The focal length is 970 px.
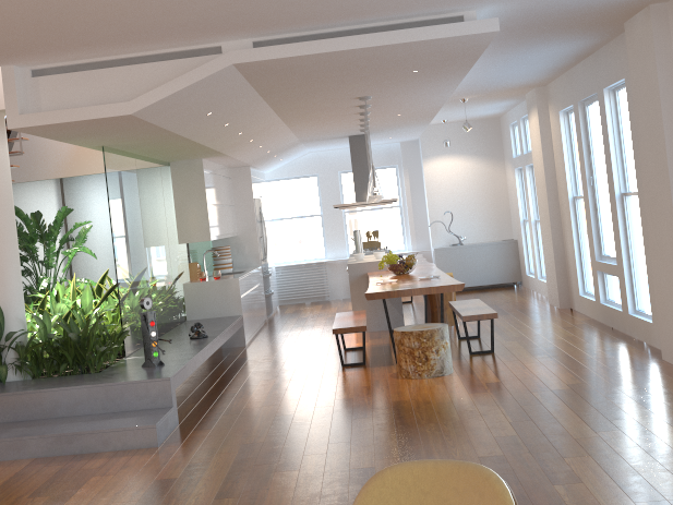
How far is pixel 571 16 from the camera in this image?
7.27 metres

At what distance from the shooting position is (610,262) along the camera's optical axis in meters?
9.95

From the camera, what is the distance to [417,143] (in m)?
16.3

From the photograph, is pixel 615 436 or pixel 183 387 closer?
pixel 615 436

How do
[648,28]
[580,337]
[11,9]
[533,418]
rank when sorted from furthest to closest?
[580,337]
[648,28]
[533,418]
[11,9]

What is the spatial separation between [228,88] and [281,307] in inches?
358

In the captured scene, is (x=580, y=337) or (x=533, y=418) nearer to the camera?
(x=533, y=418)

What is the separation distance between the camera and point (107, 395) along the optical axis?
713 centimetres

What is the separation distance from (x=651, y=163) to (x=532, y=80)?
3.72 meters

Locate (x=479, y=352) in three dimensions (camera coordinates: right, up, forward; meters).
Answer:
(1.32, -0.93, 9.13)

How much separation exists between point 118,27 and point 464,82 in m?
5.49

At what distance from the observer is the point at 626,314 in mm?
9373

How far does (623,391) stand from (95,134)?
4.37 m

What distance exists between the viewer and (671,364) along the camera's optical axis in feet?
25.2

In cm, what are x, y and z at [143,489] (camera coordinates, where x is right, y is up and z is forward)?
(-110, -134, 549)

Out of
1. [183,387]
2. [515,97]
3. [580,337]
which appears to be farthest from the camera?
[515,97]

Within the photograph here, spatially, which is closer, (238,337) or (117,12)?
(117,12)

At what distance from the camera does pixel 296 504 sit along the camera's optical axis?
4930 millimetres

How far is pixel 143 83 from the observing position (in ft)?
21.8

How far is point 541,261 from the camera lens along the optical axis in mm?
13944

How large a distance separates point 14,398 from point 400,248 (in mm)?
10089

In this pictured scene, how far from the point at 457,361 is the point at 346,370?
1.01 meters

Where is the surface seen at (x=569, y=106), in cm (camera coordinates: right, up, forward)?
(255, 160, 1070)
